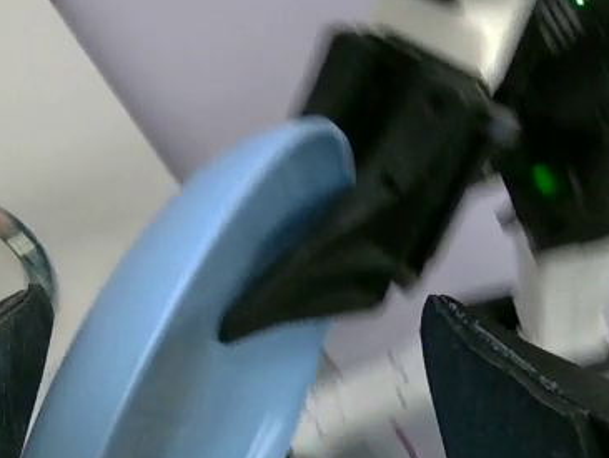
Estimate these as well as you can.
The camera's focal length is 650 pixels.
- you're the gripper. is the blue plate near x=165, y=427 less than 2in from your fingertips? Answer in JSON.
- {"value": false}
